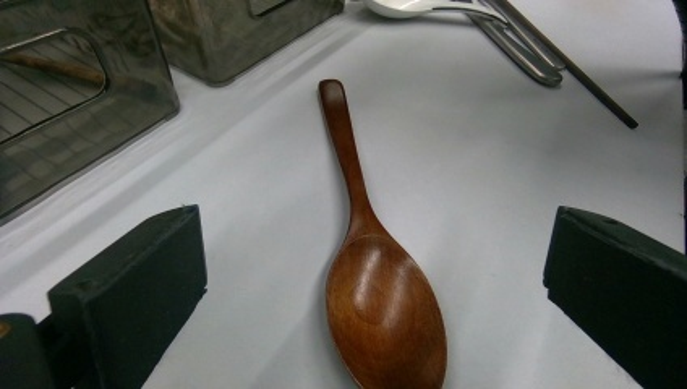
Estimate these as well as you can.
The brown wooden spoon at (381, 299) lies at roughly 13.3 cm from the camera.
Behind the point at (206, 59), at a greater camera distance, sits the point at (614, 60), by 7.3 cm.
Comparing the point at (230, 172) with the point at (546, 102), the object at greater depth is the point at (546, 102).
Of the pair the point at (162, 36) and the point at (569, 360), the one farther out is the point at (162, 36).
